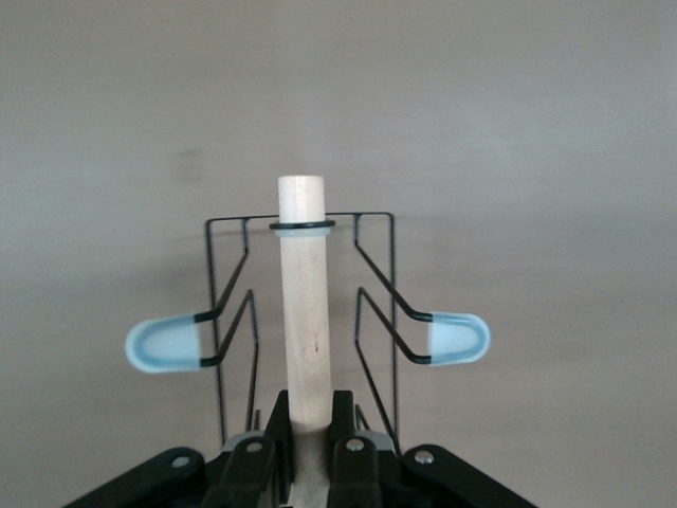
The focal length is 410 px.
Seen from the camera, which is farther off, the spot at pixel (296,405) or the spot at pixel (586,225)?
spot at pixel (586,225)
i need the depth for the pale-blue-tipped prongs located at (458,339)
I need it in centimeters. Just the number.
15.5
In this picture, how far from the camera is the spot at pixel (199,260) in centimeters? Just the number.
38.0
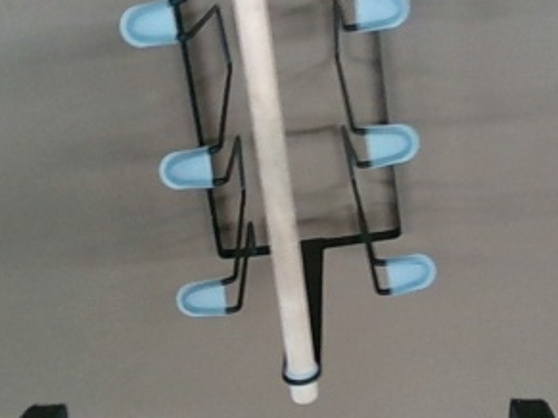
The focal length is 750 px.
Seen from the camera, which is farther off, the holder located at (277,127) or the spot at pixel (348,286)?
spot at pixel (348,286)
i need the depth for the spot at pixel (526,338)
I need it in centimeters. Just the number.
55.6
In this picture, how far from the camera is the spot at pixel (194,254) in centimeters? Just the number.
54.6
